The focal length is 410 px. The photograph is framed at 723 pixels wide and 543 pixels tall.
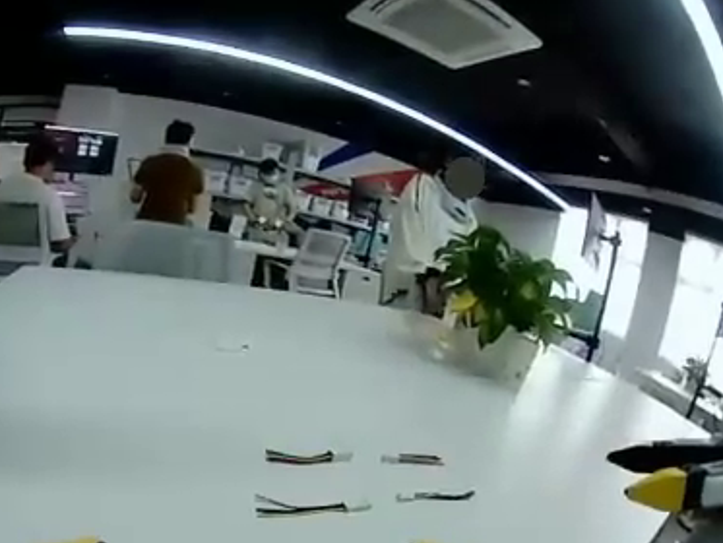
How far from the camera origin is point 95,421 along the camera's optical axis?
30.2 cm

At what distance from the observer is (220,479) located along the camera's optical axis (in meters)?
0.28

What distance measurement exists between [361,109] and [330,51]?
190.9 cm

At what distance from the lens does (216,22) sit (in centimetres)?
330.1

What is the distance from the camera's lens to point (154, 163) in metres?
2.38

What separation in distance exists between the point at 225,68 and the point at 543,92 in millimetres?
3716

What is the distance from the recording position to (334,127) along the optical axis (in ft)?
20.68

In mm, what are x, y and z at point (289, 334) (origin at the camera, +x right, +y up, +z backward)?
(-143, -125, -801)

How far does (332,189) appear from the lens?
6446 mm

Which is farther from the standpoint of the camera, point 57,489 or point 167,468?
point 167,468

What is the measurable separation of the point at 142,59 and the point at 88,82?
1.07m

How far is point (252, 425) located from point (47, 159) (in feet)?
7.53

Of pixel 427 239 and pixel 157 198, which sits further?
pixel 157 198

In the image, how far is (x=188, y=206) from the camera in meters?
2.50

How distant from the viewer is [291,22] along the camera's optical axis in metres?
3.30

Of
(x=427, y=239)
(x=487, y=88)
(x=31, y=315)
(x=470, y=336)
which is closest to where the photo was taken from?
(x=31, y=315)

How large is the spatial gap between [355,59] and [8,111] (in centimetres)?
456.6

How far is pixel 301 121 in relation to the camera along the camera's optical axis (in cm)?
614.8

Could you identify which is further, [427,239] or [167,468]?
[427,239]

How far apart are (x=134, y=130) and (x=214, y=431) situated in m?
5.90

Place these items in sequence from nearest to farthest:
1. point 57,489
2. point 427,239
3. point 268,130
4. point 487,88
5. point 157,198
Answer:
point 57,489
point 427,239
point 157,198
point 487,88
point 268,130

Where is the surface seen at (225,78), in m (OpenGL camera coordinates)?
(-1.639, 2.706, -4.935)

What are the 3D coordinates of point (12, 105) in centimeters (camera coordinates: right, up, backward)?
(-444.1, 266.9, -378.9)
